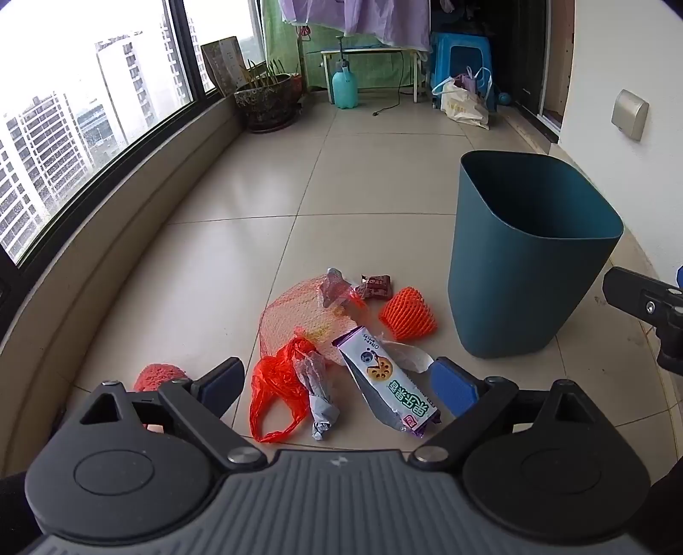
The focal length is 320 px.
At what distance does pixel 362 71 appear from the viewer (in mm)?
1630

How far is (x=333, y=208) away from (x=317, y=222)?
7.2 cm

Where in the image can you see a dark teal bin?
(512, 290)

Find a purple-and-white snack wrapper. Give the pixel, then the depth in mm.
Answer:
(388, 384), 438 mm

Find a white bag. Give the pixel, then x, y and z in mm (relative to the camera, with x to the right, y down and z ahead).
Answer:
[462, 104], at (550, -804, 1177)

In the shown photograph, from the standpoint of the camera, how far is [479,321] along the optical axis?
1.465ft

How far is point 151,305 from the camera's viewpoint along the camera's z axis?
2.264 feet

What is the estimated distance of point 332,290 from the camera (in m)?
0.569

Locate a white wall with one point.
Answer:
(618, 64)

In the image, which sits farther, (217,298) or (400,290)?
(217,298)

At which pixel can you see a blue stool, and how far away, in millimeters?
(459, 59), 1224 millimeters

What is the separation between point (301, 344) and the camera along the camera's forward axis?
0.518 m

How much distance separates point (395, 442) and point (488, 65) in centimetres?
168.9

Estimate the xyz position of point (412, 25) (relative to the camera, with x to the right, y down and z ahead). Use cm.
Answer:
(35.0, -123.4, 111.2)

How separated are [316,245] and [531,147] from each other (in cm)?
102.4

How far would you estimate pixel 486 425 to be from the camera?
7.0 cm

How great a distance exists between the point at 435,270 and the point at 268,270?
372 millimetres

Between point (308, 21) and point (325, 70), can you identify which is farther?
point (325, 70)

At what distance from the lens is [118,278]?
0.740 m

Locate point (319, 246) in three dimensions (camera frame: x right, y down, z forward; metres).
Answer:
(-0.045, -0.095, 0.758)

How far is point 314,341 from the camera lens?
0.538 meters

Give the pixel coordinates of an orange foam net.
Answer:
(407,314)

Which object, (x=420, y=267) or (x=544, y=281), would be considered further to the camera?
(x=420, y=267)
